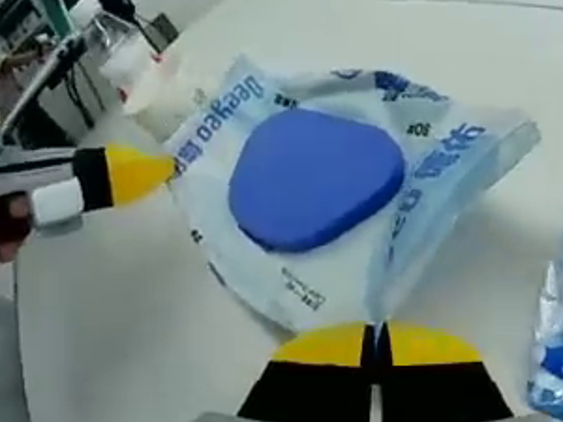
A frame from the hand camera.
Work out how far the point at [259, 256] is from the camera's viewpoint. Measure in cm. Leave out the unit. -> 17.7
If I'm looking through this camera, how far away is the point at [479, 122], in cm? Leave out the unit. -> 11.7
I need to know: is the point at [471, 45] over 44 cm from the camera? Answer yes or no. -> No
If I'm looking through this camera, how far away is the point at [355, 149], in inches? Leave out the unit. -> 6.5
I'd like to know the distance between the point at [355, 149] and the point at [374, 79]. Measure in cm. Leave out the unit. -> 3.8
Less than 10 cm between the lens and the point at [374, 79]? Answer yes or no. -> No
